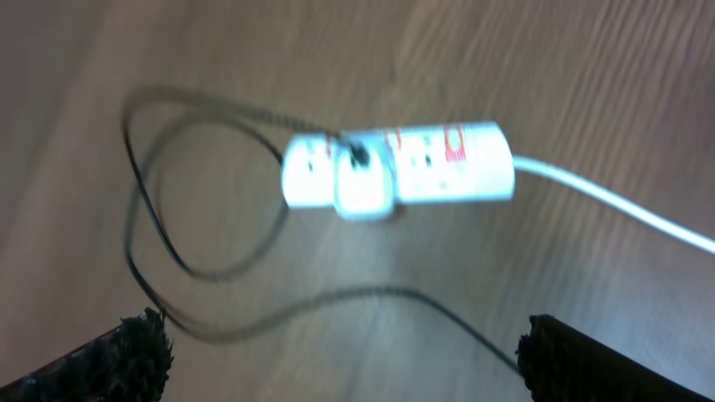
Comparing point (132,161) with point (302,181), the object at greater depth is point (132,161).
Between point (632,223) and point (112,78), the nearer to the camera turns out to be point (632,223).
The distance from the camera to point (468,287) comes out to 33 centimeters.
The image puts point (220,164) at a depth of 39 centimeters.
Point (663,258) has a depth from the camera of 30 centimeters.
